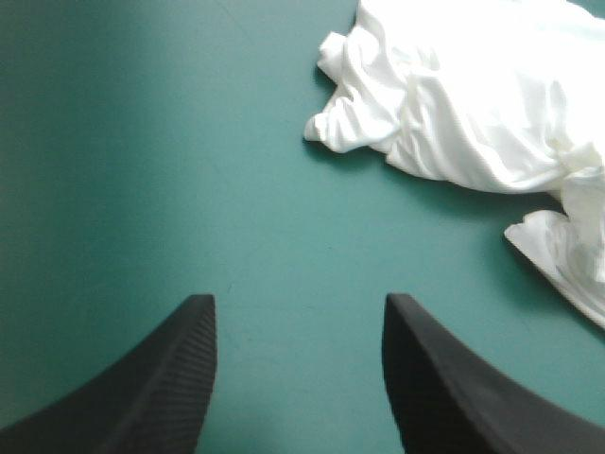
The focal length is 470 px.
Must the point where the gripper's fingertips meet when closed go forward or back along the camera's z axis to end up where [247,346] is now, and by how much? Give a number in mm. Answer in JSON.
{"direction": "forward", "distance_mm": 151}

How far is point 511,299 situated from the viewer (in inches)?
12.42

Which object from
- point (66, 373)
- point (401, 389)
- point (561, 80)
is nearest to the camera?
point (401, 389)

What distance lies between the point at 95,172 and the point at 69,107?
57 millimetres

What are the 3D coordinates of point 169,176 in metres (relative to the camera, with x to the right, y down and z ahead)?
(-0.086, -0.018, 0.313)

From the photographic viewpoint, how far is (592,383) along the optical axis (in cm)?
29.8

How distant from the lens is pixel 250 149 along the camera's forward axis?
33.5 cm

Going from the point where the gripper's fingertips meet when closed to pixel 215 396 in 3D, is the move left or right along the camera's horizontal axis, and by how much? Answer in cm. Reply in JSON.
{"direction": "left", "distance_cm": 4.7}

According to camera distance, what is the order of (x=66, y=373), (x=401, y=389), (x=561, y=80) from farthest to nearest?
(x=561, y=80)
(x=66, y=373)
(x=401, y=389)

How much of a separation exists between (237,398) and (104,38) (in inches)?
10.97

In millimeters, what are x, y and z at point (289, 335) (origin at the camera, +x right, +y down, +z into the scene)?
(-5, 78, 278)

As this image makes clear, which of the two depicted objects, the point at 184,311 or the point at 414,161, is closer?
the point at 184,311

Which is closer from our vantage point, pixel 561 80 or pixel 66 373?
pixel 66 373

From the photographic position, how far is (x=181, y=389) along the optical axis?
89 mm

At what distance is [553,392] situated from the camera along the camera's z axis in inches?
11.44

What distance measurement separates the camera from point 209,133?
335 mm

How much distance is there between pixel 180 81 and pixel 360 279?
0.197 meters

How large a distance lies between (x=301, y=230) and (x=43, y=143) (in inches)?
7.01

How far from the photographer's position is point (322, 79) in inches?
14.92

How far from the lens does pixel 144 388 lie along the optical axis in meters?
0.075

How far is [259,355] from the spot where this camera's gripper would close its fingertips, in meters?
0.162

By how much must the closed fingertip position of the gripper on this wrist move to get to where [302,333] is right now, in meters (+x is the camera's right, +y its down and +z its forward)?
(0.001, 0.046, 0.160)

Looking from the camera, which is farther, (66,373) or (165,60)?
(165,60)

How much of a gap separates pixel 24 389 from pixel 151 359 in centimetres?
20.6

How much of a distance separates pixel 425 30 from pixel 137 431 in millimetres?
358

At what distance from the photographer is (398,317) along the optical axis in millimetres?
103

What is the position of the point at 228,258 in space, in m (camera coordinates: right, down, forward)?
(-0.044, 0.035, 0.293)
